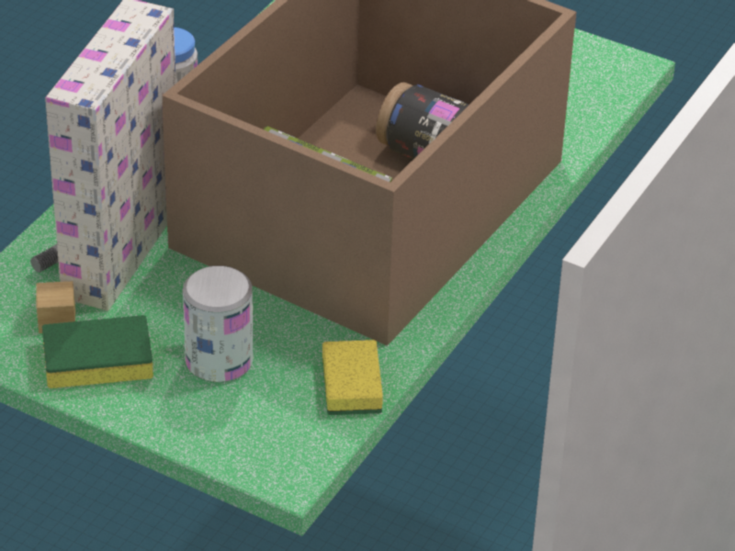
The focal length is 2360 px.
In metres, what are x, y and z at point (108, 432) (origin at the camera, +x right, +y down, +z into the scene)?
(-0.275, 0.167, 2.506)

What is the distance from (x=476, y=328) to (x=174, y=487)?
0.621 meters

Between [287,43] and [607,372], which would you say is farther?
[287,43]

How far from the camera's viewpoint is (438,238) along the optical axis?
2629 millimetres

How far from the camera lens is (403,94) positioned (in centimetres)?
282.5

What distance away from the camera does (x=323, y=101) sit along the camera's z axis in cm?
291.6

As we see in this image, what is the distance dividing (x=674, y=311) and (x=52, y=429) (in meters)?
1.684

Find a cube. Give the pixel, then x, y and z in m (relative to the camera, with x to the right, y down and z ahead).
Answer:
[55,303], at (-0.343, 0.031, 2.596)

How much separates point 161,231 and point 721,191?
726 mm

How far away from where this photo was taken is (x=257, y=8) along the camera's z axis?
15.417 ft

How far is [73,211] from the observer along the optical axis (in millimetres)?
2569

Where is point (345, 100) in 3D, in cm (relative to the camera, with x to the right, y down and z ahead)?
(-2.7, -21.9, 295.3)

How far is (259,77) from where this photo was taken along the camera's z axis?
2.747 m

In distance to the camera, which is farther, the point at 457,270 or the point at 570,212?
the point at 570,212

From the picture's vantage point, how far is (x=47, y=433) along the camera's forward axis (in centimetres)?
378.4

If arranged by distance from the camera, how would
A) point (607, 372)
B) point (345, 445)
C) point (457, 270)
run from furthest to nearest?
point (457, 270), point (345, 445), point (607, 372)

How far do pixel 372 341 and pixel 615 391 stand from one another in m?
0.419

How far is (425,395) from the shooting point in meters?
3.874
